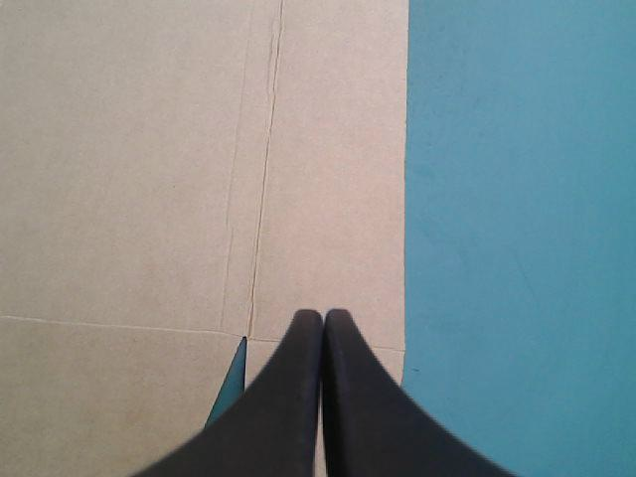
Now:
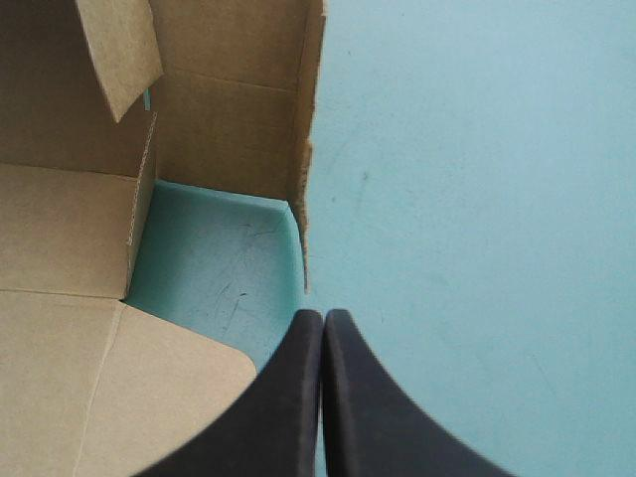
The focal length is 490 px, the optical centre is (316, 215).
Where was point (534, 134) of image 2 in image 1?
[544, 19]
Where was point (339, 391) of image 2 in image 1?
on the gripper
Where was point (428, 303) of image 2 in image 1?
[413, 198]
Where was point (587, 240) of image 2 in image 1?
[585, 140]
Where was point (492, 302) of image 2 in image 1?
[479, 200]
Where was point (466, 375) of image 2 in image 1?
[445, 272]
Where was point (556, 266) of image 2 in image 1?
[549, 166]
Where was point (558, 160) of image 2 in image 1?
[566, 51]
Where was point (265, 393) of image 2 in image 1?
on the gripper
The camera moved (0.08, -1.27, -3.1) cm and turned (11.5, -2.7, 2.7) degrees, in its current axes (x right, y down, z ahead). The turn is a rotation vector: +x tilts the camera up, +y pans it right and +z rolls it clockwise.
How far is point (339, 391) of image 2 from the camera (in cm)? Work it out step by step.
Same point in image 1: it moves with the camera, so can't triangulate
Depth ≈ 8.4 cm
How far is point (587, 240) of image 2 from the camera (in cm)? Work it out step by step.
Same point in image 1: (585, 140)
Lens distortion: small
Without the rotation = (585, 140) rotated by (-11.5, 2.7, -2.7) degrees = (610, 225)
Parallax in x = 610 - 587 = 23 px
Pixels from centre = 610 - 316 = 294 px
Depth = (focal length · move right - pixels from centre · move ahead) / parallax = (490 · 0.08 - 294 · (-3.1)) / 23 = (39.2 - (-911.4)) / 23 = 950.6 / 23 = 41.3 cm
